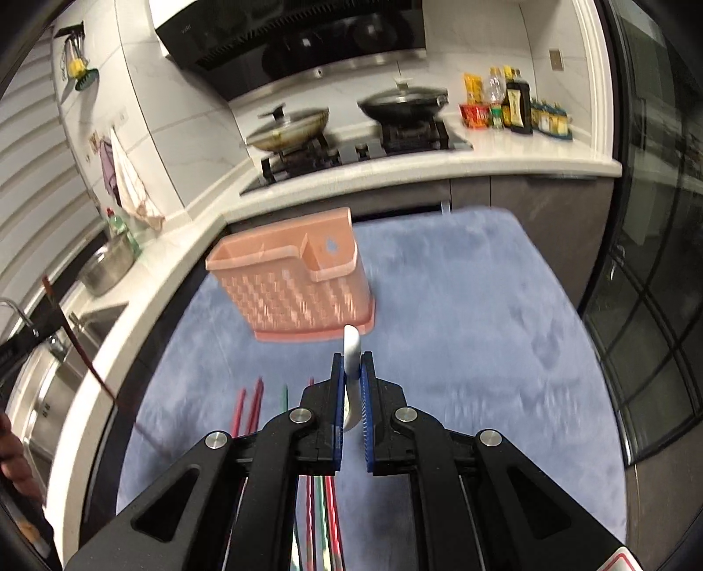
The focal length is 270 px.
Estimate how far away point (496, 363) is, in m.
0.277
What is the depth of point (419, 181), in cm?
66.9
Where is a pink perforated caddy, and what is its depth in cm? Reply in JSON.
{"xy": [294, 289], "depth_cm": 31.3}
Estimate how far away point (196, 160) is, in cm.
80.1
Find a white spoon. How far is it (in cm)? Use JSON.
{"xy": [351, 346], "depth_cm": 12.5}
